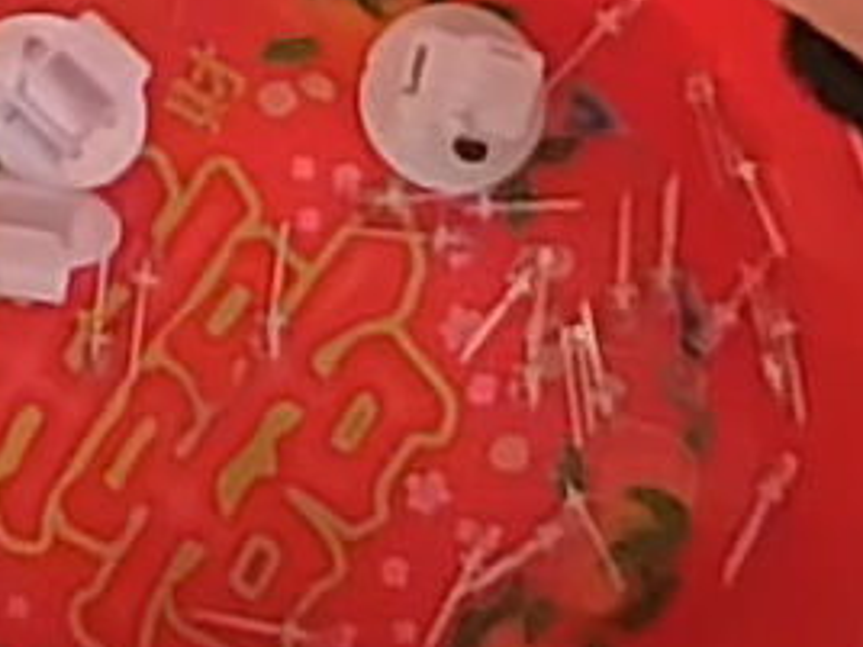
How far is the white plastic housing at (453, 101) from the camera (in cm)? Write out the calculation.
Opposite edges: (453, 2), (453, 198)
Actual span: about 3.4 cm
Span in pixels = 198 - 2 = 196 px
Focal length: about 2100 px
Distance from the camera = focal length * actual span / span in pixels = 2100 * 3.4 / 196 = 36.4 cm
